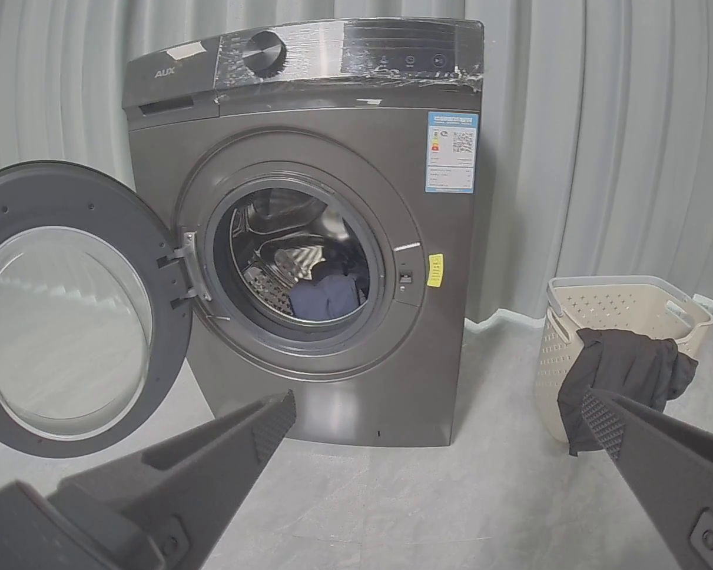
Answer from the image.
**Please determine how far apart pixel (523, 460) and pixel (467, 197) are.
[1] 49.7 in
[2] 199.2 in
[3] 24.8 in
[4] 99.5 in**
3

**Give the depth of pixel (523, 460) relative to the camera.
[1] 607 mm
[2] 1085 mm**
1

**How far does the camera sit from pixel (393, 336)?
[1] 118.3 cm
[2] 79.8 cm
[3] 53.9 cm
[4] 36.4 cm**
3

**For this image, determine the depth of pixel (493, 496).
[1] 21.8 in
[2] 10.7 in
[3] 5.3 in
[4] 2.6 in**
1

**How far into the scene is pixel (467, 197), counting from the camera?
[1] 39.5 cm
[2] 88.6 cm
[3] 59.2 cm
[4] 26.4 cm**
1

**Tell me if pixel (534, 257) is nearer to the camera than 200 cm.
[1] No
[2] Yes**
2

